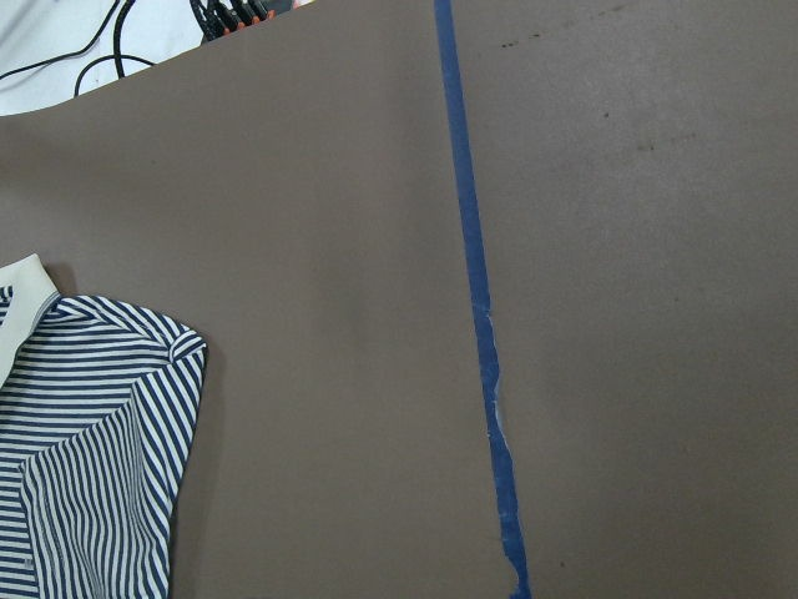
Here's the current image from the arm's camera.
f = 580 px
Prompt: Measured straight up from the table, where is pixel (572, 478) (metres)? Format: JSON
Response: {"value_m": 0.000}

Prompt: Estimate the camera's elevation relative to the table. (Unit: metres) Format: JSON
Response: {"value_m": 0.287}

